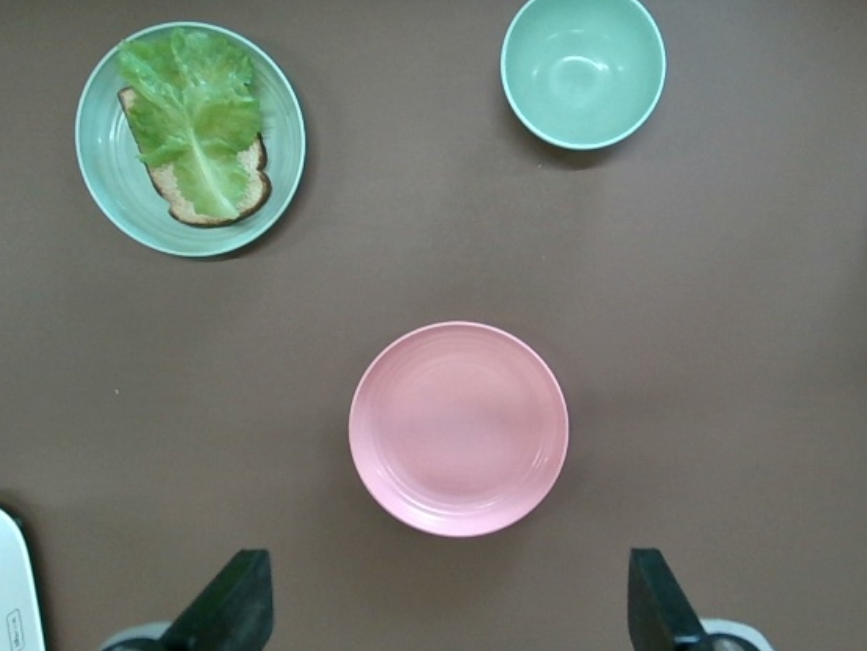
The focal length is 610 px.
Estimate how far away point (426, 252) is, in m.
0.555
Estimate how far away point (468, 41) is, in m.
0.538
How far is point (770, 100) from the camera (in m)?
0.543
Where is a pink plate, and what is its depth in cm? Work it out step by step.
Pixel: (459, 417)
Opposite edges: (349, 429), (567, 429)
Size in pixels = 567 − 349 = 218 px
Real size ≈ 19.7 cm
Distance = focal length × real size ÷ size in pixels = 610 × 19.7 ÷ 218 = 55.1 cm
